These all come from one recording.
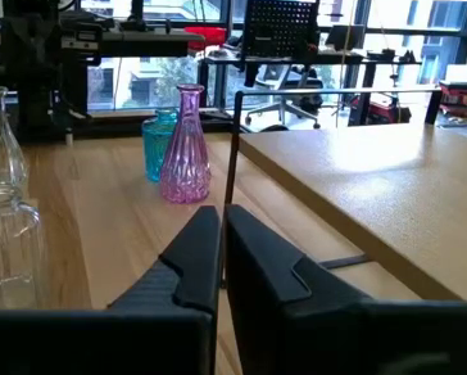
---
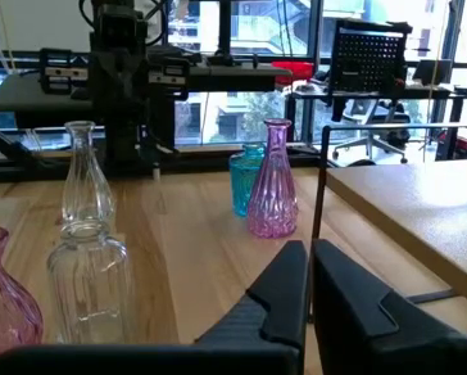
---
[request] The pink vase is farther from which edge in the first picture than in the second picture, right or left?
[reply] right
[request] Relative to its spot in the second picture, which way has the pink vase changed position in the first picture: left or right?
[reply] left
